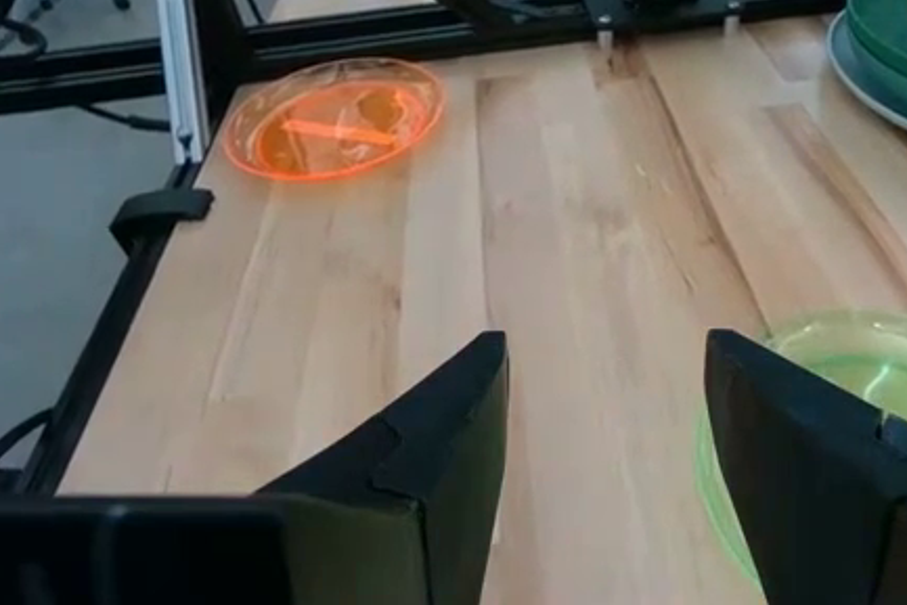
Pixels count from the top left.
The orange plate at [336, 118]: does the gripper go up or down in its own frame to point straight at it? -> down
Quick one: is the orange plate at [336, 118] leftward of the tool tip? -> Yes
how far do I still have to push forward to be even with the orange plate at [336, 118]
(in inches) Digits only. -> 15.7
